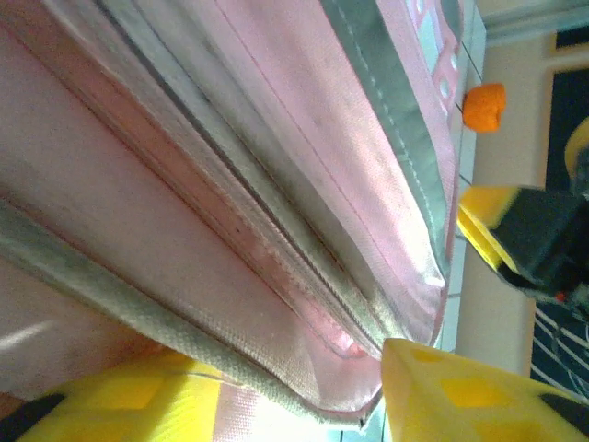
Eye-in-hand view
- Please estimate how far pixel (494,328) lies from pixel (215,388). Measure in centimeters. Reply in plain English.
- The straight-line distance between pixel (494,328) and pixel (215,388) is 71.0 cm.
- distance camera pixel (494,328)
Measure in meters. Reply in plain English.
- The depth of pixel (494,328) is 0.660 m.
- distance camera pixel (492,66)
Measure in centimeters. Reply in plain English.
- From where the picture was taken, pixel (492,66) is about 71.6 cm away.
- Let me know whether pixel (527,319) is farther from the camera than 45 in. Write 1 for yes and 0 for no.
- 0
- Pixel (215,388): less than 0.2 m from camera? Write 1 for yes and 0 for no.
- 1
